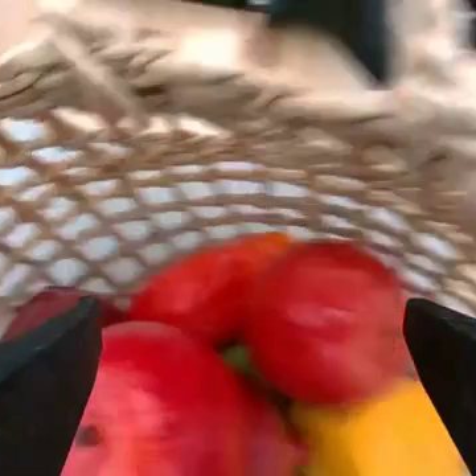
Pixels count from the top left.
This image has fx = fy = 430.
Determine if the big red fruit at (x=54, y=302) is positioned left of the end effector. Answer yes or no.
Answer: yes
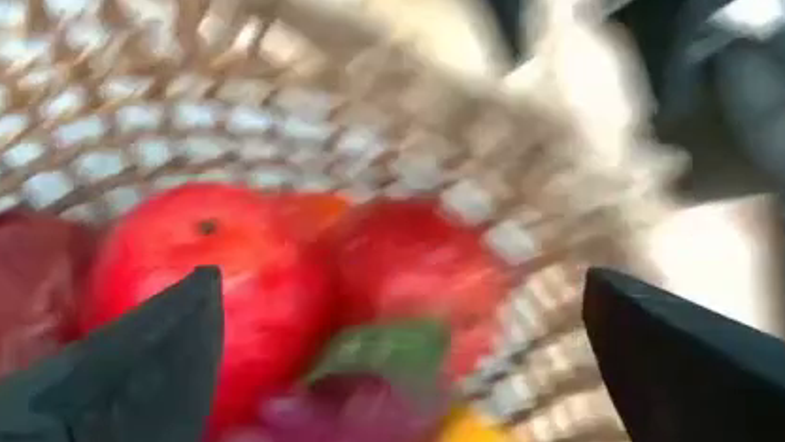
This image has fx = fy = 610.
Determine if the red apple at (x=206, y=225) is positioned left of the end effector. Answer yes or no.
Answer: yes
